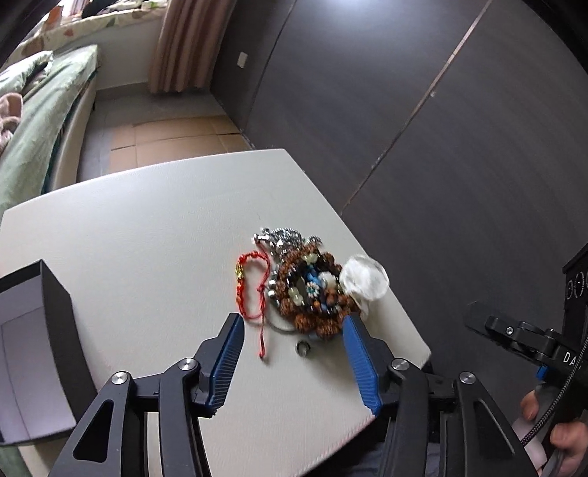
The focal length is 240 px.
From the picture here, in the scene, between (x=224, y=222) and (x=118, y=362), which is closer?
(x=118, y=362)

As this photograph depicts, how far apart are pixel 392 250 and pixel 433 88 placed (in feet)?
1.511

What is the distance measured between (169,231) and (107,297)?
3.48 inches

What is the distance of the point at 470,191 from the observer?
16.81 inches

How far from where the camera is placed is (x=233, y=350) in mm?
92

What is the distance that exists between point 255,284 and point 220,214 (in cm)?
8.7

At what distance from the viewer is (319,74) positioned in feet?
2.237

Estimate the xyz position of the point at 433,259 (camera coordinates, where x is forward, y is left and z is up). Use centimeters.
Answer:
(53.7, -35.7, -4.9)

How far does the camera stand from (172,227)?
216 mm

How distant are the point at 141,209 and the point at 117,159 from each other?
0.891m

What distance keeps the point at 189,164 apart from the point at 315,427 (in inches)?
12.50

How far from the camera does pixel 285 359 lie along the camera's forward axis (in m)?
0.180

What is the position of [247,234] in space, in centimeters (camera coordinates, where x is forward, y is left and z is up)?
(24.5, 4.8, 0.5)

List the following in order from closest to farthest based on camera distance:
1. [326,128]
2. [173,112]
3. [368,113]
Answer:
1. [368,113]
2. [326,128]
3. [173,112]

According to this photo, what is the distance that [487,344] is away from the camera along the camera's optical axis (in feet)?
1.374

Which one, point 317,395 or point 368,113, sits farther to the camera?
point 368,113

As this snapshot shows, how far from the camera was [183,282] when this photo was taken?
189mm

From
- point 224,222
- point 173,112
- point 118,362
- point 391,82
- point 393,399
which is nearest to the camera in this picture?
point 393,399

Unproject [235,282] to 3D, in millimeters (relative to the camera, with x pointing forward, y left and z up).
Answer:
(208, 53, -39)

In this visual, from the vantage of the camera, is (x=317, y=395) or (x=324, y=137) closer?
(x=317, y=395)

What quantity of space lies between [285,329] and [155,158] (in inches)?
39.12

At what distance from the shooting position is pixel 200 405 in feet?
0.186

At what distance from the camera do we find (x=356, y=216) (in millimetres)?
723
